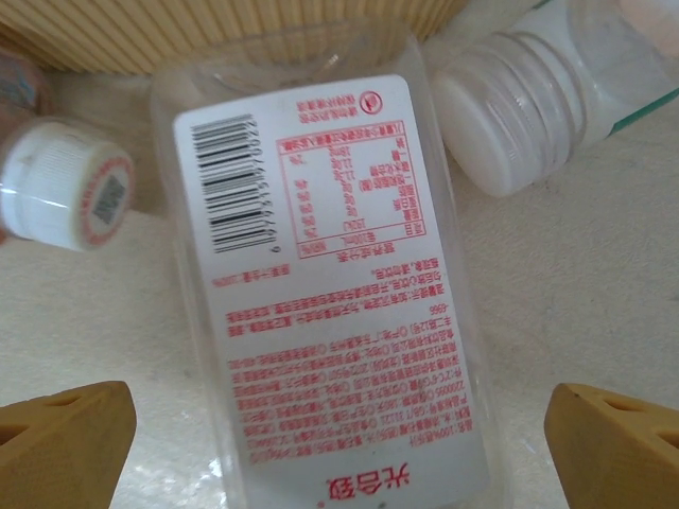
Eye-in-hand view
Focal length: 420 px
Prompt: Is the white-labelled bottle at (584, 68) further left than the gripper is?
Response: no

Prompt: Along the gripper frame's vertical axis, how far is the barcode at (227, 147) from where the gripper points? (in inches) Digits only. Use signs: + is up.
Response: 2.1

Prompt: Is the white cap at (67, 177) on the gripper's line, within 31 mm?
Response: no

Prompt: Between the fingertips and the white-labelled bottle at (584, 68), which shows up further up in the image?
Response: the white-labelled bottle at (584, 68)

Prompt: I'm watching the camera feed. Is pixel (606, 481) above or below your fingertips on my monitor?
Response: below

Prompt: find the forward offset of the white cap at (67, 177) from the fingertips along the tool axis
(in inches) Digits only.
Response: 0.9

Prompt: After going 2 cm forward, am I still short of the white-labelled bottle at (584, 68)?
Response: yes

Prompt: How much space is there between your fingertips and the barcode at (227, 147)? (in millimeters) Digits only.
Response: 61

